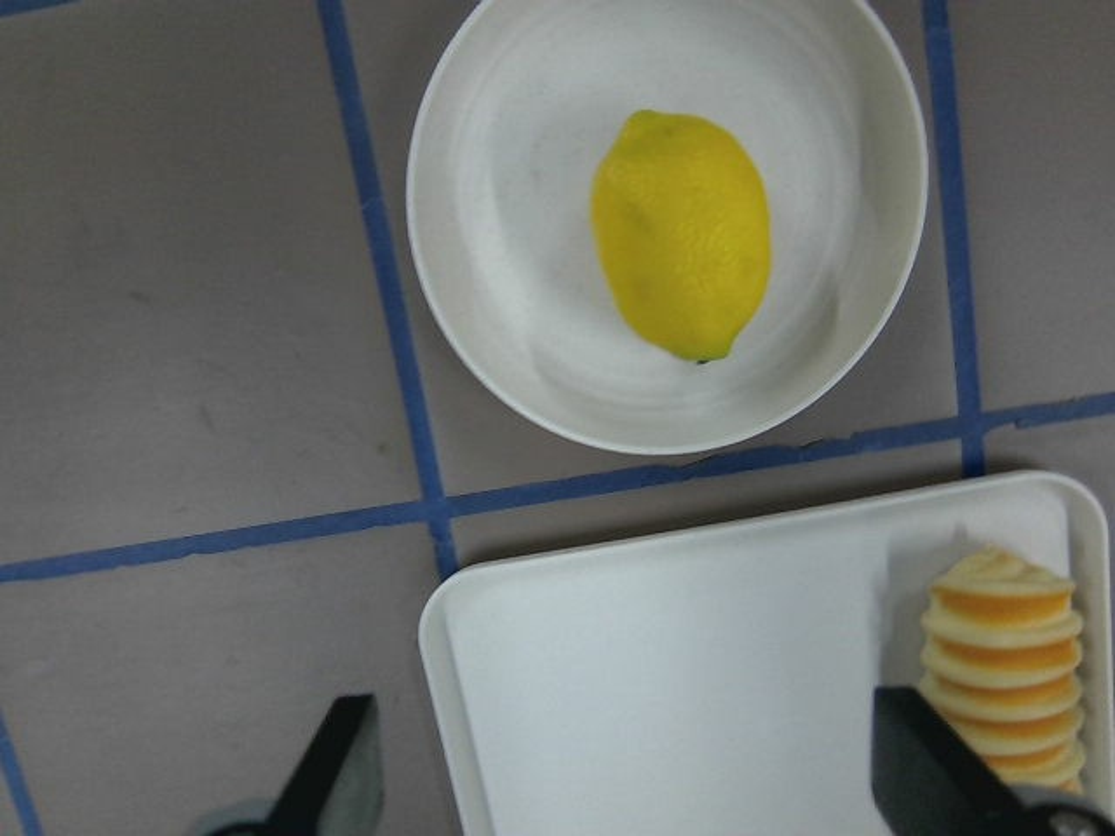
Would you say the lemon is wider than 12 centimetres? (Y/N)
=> N.
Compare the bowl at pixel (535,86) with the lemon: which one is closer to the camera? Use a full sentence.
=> In the depth comparison of the bowl at pixel (535,86) and the lemon, the closer one is the lemon.
